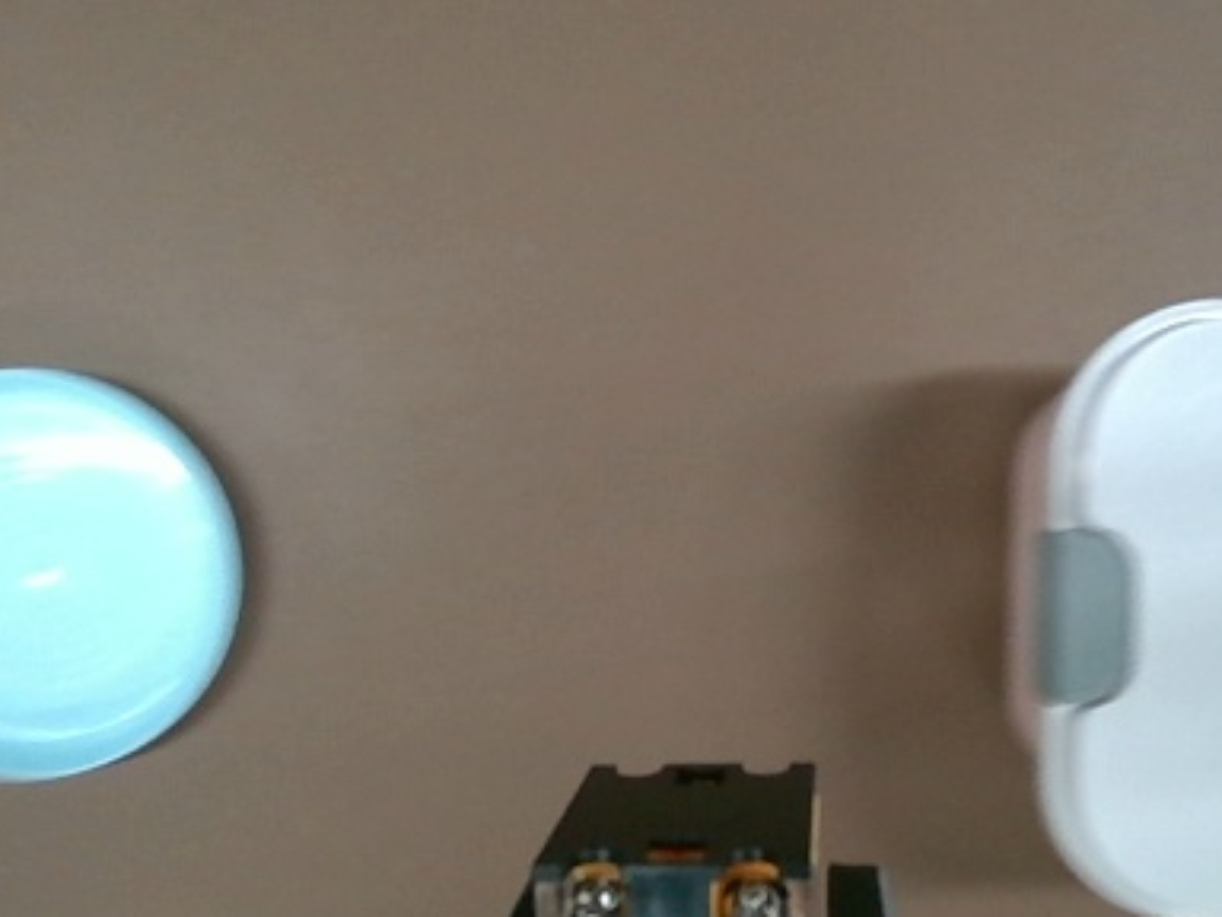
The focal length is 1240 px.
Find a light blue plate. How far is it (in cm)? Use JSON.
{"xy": [17, 546], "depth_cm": 56.1}
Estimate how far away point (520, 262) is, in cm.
57.9
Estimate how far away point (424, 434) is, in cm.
57.9
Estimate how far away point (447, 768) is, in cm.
58.7
